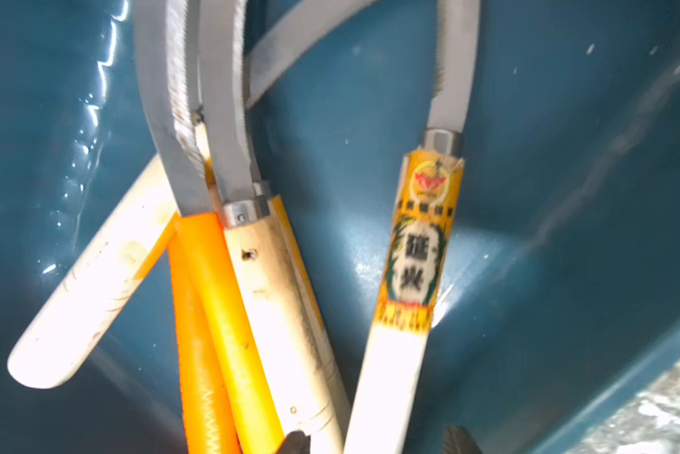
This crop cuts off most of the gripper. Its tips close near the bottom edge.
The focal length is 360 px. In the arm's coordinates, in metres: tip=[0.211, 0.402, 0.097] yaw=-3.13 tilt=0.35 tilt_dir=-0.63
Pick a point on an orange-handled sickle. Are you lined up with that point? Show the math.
Orange-handled sickle: pixel (200, 230)
Where the gripper would land: (408, 365)
Gap right in the picture ~ -0.082 m
Gap up in the picture ~ 0.041 m
Picture right, in the arm's axes = (cos(yaw), sin(yaw)) = (cos(-3.13), sin(-3.13)) = (-1.000, -0.012)
Picture up, in the arm's axes = (-sin(yaw), cos(yaw)) = (0.012, -1.000)
Move = gap right * picture right + gap up * picture up = -0.082 * (-1.000, -0.012) + 0.041 * (0.012, -1.000) = (0.082, -0.040) m
New position = tip + move = (0.211, 0.402) + (0.082, -0.040) = (0.293, 0.362) m
Length of the move = sqrt(0.082**2 + (-0.040)**2) = 0.091 m
Lined up (within 0.02 m)? 0.091 >= 0.02, so no
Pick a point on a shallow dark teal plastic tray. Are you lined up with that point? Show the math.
Shallow dark teal plastic tray: pixel (679, 138)
Where the gripper would land: (408, 365)
Gap right in the picture ~ 0.081 m
Gap up in the picture ~ 0.073 m
Picture right, in the arm's axes = (cos(yaw), sin(yaw)) = (cos(-3.13), sin(-3.13)) = (-1.000, -0.012)
Picture up, in the arm's axes = (-sin(yaw), cos(yaw)) = (0.012, -1.000)
Move = gap right * picture right + gap up * picture up = 0.081 * (-1.000, -0.012) + 0.073 * (0.012, -1.000) = (-0.080, -0.074) m
New position = tip + move = (0.211, 0.402) + (-0.080, -0.074) = (0.131, 0.328) m
Length of the move = sqrt((-0.080)**2 + (-0.074)**2) = 0.109 m
Lined up (within 0.02 m)? 0.109 >= 0.02, so no
